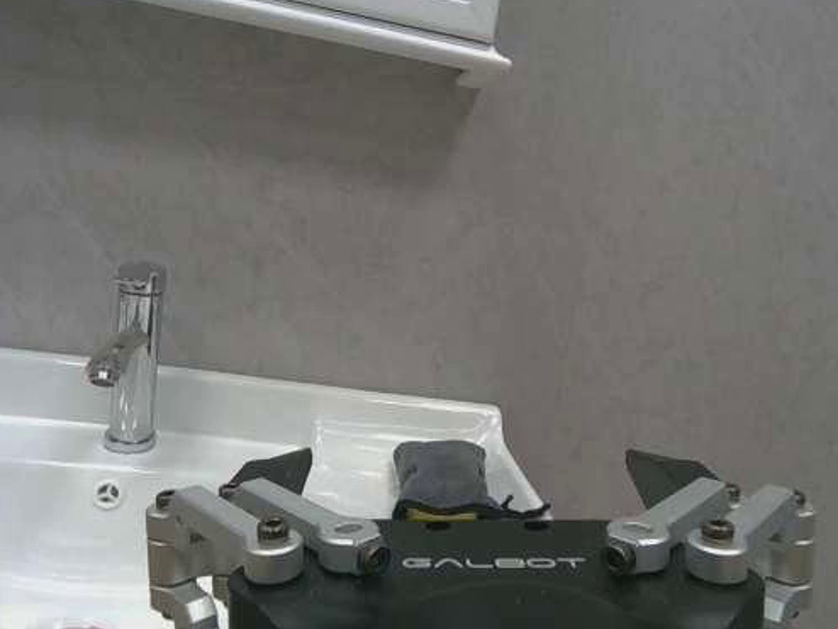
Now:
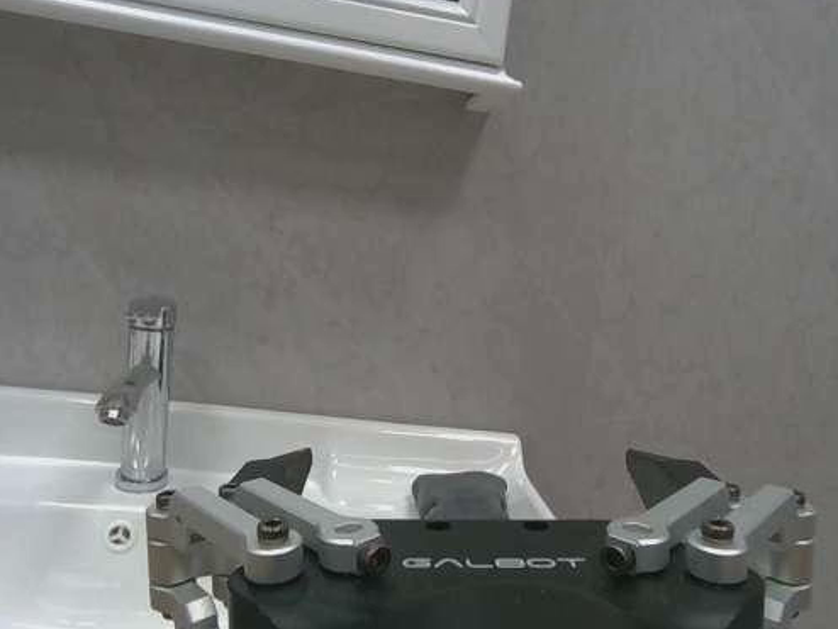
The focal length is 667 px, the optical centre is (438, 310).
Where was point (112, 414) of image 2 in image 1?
[102, 375]
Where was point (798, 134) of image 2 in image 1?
[782, 120]
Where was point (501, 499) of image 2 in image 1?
[479, 467]
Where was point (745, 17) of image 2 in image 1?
[735, 1]
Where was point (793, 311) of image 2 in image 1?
[769, 293]
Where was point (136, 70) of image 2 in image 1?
[128, 35]
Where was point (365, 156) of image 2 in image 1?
[355, 129]
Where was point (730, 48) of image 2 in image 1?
[719, 31]
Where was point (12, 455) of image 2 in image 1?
[2, 414]
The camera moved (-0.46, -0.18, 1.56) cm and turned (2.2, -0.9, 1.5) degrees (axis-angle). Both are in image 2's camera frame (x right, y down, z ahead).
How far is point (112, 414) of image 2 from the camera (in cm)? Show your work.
Match in image 1: (102, 375)
Lens distortion: small
With the camera's turn undone = (102, 375) rotated by (-2.2, 0.9, -1.5) degrees = (116, 409)
Parallax in y = 409 − 414 = -5 px, too small to triangulate
Depth ≈ 54.7 cm
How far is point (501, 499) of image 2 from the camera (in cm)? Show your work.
Match in image 1: (479, 467)
Lens distortion: small
With the camera's turn undone = (479, 467) rotated by (-2.2, 0.9, -1.5) degrees = (494, 493)
Parallax in x = 494 − 501 = -7 px, too small to triangulate
Depth ≈ 64.7 cm
